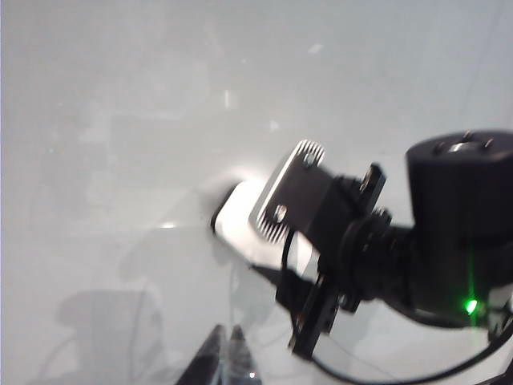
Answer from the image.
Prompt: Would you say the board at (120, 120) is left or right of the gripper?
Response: Going by the photo, left.

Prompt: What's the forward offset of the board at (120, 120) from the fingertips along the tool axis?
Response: 208 mm ahead.

